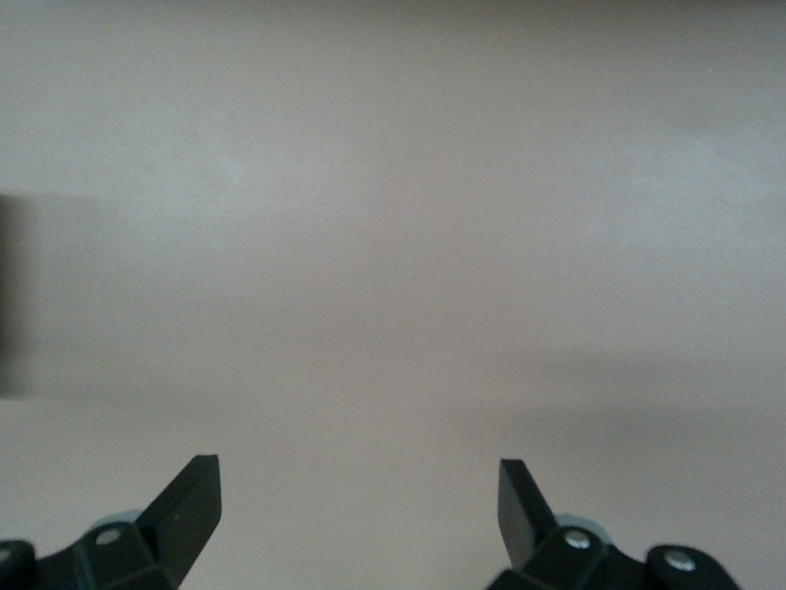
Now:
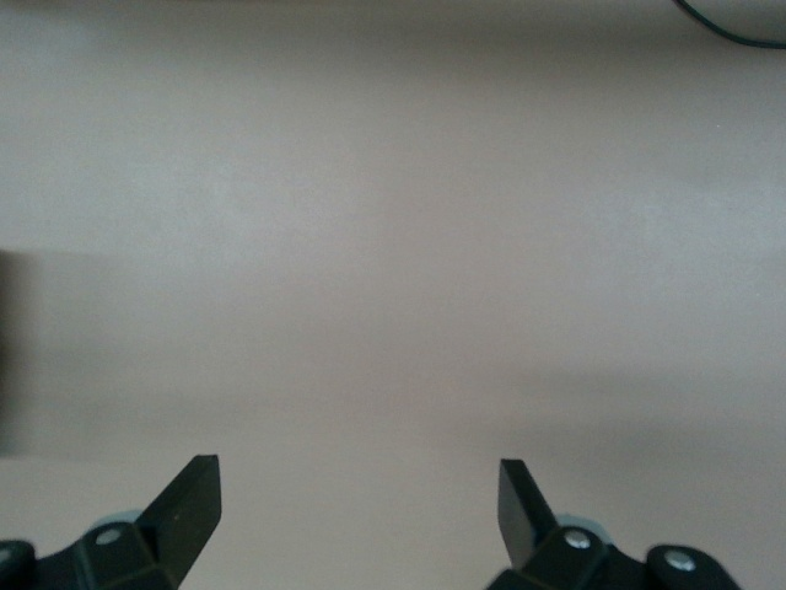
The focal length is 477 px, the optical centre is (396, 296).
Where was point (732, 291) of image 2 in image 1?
[718, 235]
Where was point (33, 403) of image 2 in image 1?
[35, 348]
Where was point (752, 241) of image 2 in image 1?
[739, 185]
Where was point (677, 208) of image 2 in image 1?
[667, 152]
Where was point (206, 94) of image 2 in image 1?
[199, 36]
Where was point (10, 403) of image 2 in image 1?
[12, 348]
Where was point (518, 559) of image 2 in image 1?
on the gripper
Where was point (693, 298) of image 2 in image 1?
[680, 241]
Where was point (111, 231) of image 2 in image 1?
[106, 176]
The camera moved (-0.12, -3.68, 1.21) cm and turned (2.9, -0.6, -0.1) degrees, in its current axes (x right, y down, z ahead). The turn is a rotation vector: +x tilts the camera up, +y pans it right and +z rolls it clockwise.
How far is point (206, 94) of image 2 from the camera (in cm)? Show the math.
In image 1: (199, 36)
Lens distortion: small
Without the rotation = (199, 36) rotated by (-2.9, 0.6, 0.1) degrees = (210, 67)
Disparity in y = 67 - 94 = -27 px
Pixels from centre = 67 - 296 = -229 px
Depth = (focal length * move down - pixels from centre * move ahead) / disparity = (477 * (-3.68) - (-229) * 1.21) / (-27) = (-1755.36 - (-277.09)) / (-27) = -1478.27 / (-27) = 54.8 cm
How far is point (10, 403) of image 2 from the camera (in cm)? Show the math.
In image 1: (12, 348)
Lens distortion: small
Without the rotation = (12, 348) rotated by (-2.9, 0.6, 0.1) degrees = (17, 371)
Disparity in y = 371 - 403 = -32 px
Pixels from centre = 371 - 296 = 75 px
Depth = (focal length * move down - pixels from centre * move ahead) / disparity = (477 * (-3.68) - 75 * 1.21) / (-32) = (-1755.36 - 90.75) / (-32) = -1846.11 / (-32) = 57.7 cm
